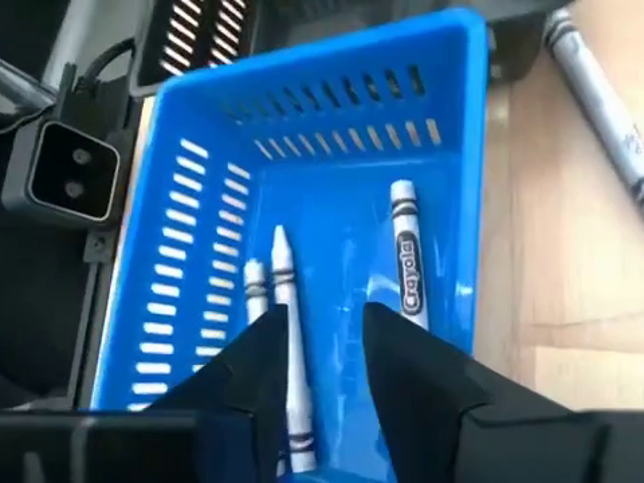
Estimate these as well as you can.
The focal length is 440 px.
Operator: Give me the depth of point (385, 91).
(A) 19 centimeters
(B) 27 centimeters
(C) 14 centimeters
Robot: C
Operator: Calculate the distance from point (349, 346) to point (385, 91).
(A) 9 centimeters
(B) 16 centimeters
Robot: A
Operator: I want to know how far point (482, 160) is from the camera.
(A) 19 centimeters
(B) 10 centimeters
(C) 5 centimeters
(D) 36 centimeters
Robot: B
Operator: Point (44, 140) — depth?
(A) 11 centimeters
(B) 20 centimeters
(C) 37 centimeters
Robot: B
Operator: Pick the nearer of point (205, 211) and point (189, 391).
(A) point (205, 211)
(B) point (189, 391)
Robot: B
Operator: If I'm looking through this camera, how far away is point (374, 163)?
(A) 12 centimeters
(B) 24 centimeters
(C) 17 centimeters
(D) 9 centimeters
Robot: C
Operator: I want to know how far point (349, 346) is from the camera.
(A) 85 centimeters
(B) 49 centimeters
(C) 16 centimeters
(D) 28 centimeters
Robot: C
